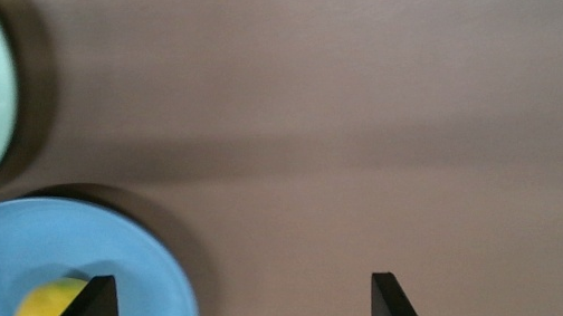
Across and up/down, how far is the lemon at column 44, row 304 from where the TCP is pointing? left: 0.147m and down: 0.081m
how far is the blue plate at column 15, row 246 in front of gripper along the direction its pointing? around 0.149m
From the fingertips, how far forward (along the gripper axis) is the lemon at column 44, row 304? around 0.125m
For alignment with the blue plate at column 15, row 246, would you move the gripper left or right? left
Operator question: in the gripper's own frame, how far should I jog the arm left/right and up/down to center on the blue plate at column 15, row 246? left: 0.179m and down: 0.049m
